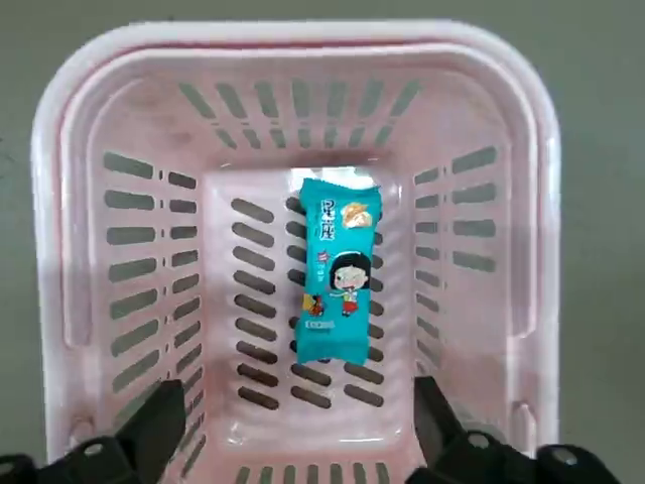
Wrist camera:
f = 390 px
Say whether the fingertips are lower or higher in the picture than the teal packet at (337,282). lower
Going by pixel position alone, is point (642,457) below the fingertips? yes
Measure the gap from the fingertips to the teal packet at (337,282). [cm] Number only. 11.4
